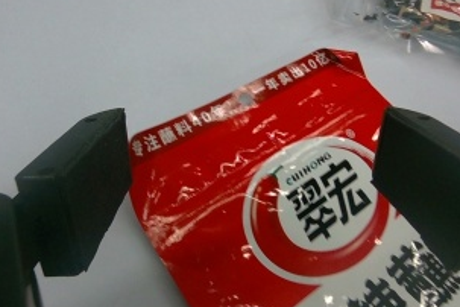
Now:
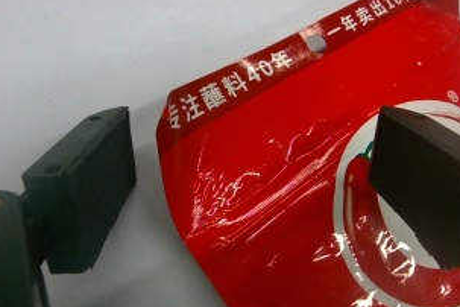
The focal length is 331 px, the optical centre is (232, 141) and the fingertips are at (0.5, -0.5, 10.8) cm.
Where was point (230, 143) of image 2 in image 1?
[178, 166]
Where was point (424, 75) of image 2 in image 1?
[329, 118]
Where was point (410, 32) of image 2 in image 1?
[322, 88]
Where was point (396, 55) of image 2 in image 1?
[309, 105]
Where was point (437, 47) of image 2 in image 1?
[343, 98]
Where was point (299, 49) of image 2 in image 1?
[232, 103]
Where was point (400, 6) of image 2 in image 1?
[315, 70]
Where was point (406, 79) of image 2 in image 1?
[314, 122]
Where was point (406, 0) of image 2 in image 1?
[320, 65]
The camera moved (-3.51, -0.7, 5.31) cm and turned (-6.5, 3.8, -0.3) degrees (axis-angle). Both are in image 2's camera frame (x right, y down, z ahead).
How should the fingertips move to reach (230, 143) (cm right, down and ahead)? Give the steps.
Match in image 1: (178, 166)
Lens distortion: small
With the camera's turn undone = (178, 166) rotated by (6.5, -3.8, 0.3) degrees = (155, 128)
Parallax in x = 155 - 230 = -75 px
Pixels from centre = 155 - 232 = -77 px
Depth = (focal length × move right - pixels from centre × move ahead) / parallax = (331 × (-3.51) - (-77) × 5.31) / (-75) = (-1161.81 - (-408.87)) / (-75) = -752.94 / (-75) = 10.0 cm
Right of the camera = (x - centre x) × depth / focal length = (230 - 232) × 10.0 / 331 = -0.1 cm
Down from the camera = (y - centre y) × depth / focal length = (143 - 141) × 10.0 / 331 = 0.1 cm
From the fingertips = (right, down, depth) - fingertips = (-0.1, 0.1, 10.0) - (0.5, -0.5, 10.8) = (-0.6, 0.6, -0.8) cm
Between the fingers? yes
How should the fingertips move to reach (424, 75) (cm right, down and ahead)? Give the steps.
Match in image 1: (329, 118)
Lens distortion: small
With the camera's turn undone = (329, 118) rotated by (6.5, -3.8, 0.3) degrees = (307, 81)
Parallax in x = 307 - 424 = -117 px
Pixels from centre = 307 - 232 = 75 px
Depth = (focal length × move right - pixels from centre × move ahead) / parallax = (331 × (-3.51) - 75 × 5.31) / (-117) = (-1161.81 - 398.25) / (-117) = -1560.06 / (-117) = 13.3 cm
Right of the camera = (x - centre x) × depth / focal length = (424 - 232) × 13.3 / 331 = 7.7 cm
Down from the camera = (y - centre y) × depth / focal length = (75 - 141) × 13.3 / 331 = -2.7 cm
From the fingertips = (right, down, depth) - fingertips = (7.7, -2.7, 13.3) - (0.5, -0.5, 10.8) = (7.2, -2.2, 2.5) cm
Between the fingers? no
